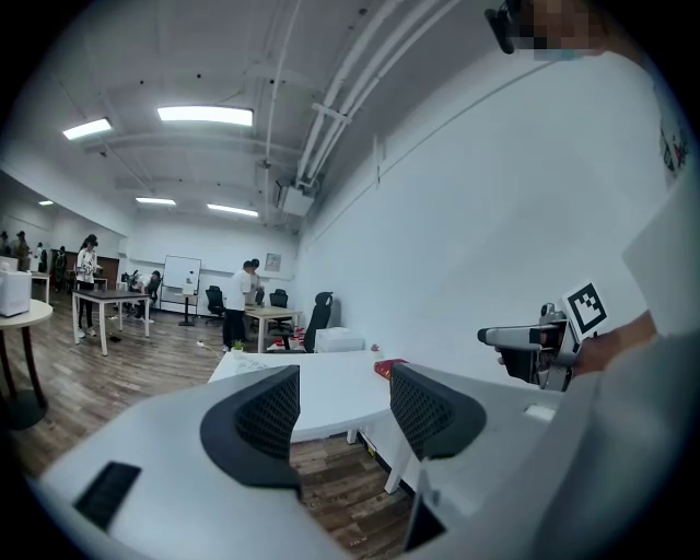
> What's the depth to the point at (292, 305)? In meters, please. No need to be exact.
5.01 meters.
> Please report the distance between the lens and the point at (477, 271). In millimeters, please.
574 millimeters.
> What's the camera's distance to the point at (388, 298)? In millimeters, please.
1066 millimeters.
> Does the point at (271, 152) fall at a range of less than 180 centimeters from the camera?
No.
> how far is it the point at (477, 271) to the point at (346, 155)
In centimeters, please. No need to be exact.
261 centimeters.
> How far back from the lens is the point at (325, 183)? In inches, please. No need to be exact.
117 inches.
